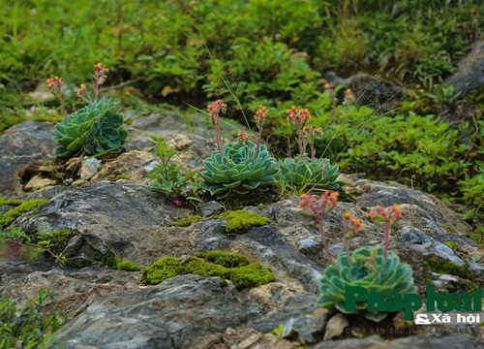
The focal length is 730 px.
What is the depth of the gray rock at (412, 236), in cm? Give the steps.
Edge pixels: (398, 235), (432, 240)
Real size ~ 19.3 cm
Size in pixels = sqrt((432 - 398)**2 + (240 - 235)**2) = 34 px
Distance from the camera = focal length * real size / size in pixels = 730 * 19.3 / 34 = 414.4 cm
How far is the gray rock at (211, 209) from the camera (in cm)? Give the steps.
Edge pixels: (200, 214), (223, 205)
Real size ~ 15.6 cm
Size in pixels = sqrt((223 - 200)**2 + (214 - 205)**2) = 25 px
Distance from the camera = focal length * real size / size in pixels = 730 * 15.6 / 25 = 455.5 cm
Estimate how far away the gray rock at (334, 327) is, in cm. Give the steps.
Edge pixels: (343, 314), (323, 340)
Real size ~ 14.0 cm
Size in pixels = sqrt((343 - 323)**2 + (340 - 314)**2) = 33 px
Distance from the camera = focal length * real size / size in pixels = 730 * 14.0 / 33 = 309.7 cm
